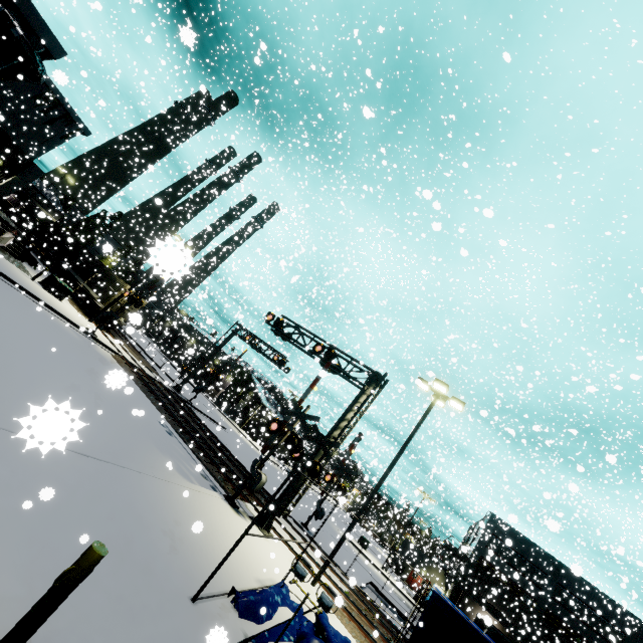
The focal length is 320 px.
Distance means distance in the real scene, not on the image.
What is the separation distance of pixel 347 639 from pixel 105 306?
87.0 feet

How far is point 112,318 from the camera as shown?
22859 mm

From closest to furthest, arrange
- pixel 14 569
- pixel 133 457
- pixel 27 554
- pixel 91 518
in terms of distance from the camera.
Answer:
pixel 14 569, pixel 27 554, pixel 91 518, pixel 133 457

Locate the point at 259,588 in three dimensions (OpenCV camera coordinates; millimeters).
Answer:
(-1688, 7286, 8781)

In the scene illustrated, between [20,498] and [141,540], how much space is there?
8.14 ft

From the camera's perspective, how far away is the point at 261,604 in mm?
7633

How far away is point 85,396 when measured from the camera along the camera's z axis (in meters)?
12.0

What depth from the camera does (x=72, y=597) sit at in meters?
4.29

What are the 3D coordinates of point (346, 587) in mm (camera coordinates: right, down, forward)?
(1269, 13703, 16578)

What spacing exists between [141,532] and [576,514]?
61.1 ft

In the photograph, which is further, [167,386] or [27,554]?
[167,386]

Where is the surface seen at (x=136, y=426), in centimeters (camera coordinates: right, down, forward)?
(-778, 441, 1350)

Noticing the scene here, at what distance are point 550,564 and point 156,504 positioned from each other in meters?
54.2

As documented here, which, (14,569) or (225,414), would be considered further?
(225,414)

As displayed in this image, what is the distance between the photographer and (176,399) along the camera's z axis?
26.1 m

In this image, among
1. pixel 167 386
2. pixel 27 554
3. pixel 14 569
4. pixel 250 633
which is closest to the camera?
pixel 14 569

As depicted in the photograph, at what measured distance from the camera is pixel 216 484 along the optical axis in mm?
15391

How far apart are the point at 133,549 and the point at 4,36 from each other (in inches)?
922

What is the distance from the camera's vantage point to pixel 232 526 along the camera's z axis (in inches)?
444

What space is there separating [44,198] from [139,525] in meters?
98.2

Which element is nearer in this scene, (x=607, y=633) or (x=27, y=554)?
(x=27, y=554)

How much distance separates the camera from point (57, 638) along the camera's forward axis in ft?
12.2

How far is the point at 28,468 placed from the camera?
576 centimetres
